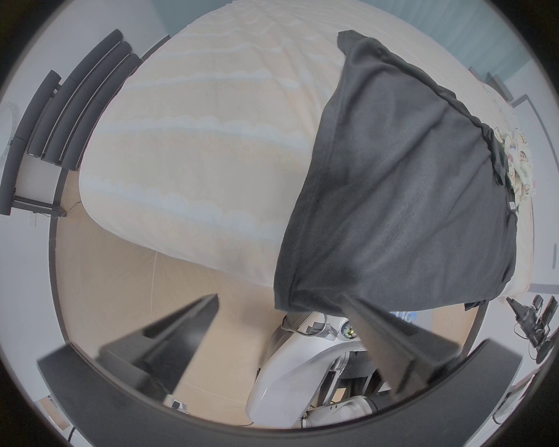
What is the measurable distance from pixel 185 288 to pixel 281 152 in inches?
28.99

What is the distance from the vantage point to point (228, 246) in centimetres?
11.2

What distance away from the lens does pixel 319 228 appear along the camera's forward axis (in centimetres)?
10.5

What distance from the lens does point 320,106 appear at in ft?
0.376

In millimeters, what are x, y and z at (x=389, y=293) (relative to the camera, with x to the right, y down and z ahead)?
(98, 62, 109)

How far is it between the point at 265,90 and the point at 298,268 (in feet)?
0.547

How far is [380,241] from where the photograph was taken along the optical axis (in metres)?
0.105

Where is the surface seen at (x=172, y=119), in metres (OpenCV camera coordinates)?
(-0.108, -0.106, 0.114)

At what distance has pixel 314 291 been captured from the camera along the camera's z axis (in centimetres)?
11.2

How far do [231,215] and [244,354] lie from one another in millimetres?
818

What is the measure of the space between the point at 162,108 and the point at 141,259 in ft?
2.439

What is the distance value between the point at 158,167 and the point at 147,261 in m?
0.747

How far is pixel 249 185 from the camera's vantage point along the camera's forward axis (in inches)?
4.30

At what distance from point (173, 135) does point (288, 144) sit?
10.8 centimetres

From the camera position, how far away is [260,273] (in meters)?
0.120

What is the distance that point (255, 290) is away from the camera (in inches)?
25.41

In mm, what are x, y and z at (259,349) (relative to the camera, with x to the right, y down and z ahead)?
(-92, 606, 593)

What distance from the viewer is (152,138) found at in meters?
0.112
